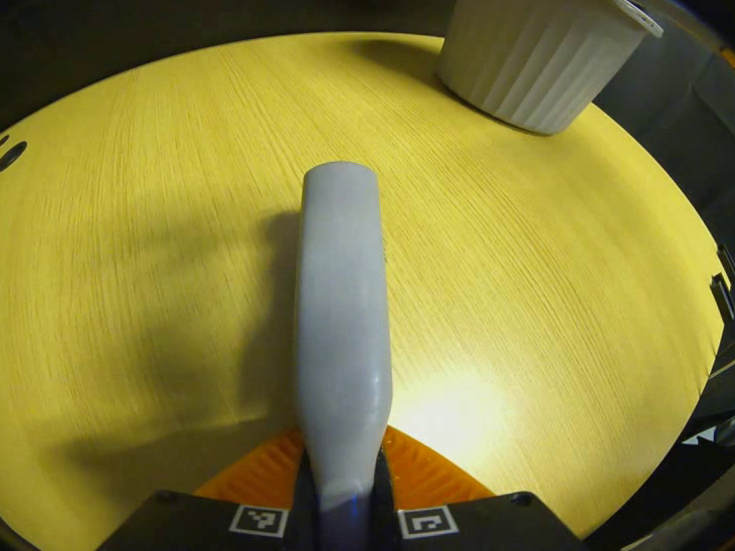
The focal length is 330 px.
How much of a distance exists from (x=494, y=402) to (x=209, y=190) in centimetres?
22.4

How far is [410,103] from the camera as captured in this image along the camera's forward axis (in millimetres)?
259

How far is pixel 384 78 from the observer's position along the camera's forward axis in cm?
27.4

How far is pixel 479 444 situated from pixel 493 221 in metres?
0.162

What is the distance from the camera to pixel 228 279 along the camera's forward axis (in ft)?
0.521

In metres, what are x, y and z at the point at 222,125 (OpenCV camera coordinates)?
(-0.110, -0.135, 0.208)

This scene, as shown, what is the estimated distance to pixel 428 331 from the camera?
0.552 ft

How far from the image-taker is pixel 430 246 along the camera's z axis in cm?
19.1

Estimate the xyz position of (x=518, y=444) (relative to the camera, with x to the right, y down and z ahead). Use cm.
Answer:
(9.1, 11.1, 14.9)

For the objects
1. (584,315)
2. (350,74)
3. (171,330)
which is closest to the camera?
(171,330)

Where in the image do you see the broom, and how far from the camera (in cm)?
(340, 318), 10.7 cm

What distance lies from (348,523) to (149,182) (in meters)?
0.244

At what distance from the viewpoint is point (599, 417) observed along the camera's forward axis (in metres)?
0.165

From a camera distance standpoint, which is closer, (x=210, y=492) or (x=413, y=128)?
(x=210, y=492)

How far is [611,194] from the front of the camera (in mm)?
274

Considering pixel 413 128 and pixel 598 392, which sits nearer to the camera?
pixel 598 392

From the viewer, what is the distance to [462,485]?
83 mm

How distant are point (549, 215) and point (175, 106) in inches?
13.40
